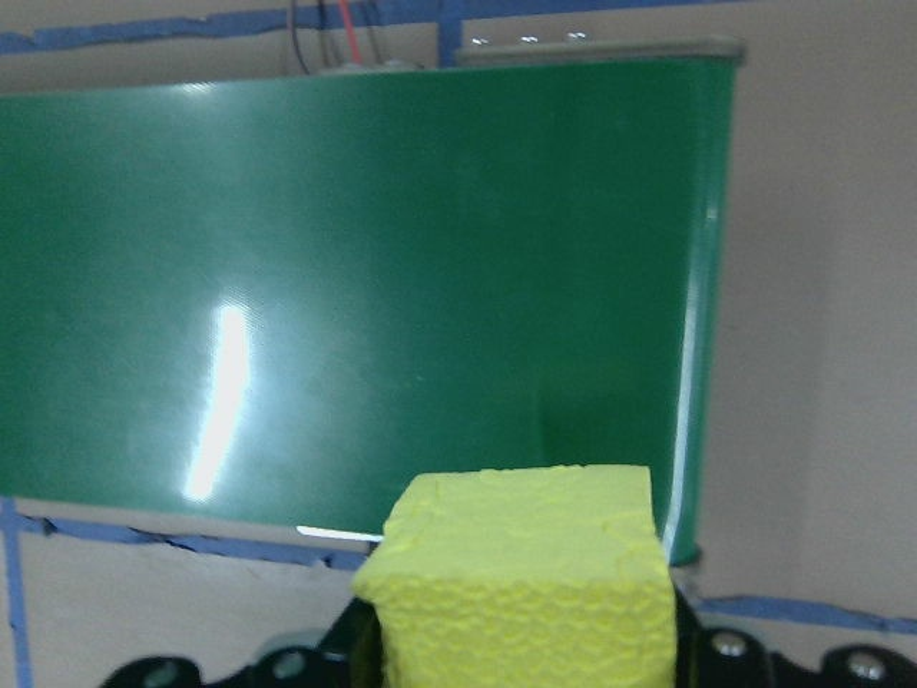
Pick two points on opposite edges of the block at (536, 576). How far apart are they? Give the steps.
True size ≈ 5.9 cm
Endpoints: (354, 576), (669, 576)
Apparent size = 669 - 354 = 315 px
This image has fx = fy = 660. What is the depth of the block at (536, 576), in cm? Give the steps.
Distance = focal length × true size / apparent size = 660 × 5.9 / 315 = 12.4 cm
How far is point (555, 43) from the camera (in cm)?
24.9
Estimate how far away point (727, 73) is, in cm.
18.1
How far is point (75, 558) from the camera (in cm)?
34.7
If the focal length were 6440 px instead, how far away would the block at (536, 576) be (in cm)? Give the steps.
Distance = focal length × true size / apparent size = 6440 × 5.9 / 315 = 120.6 cm
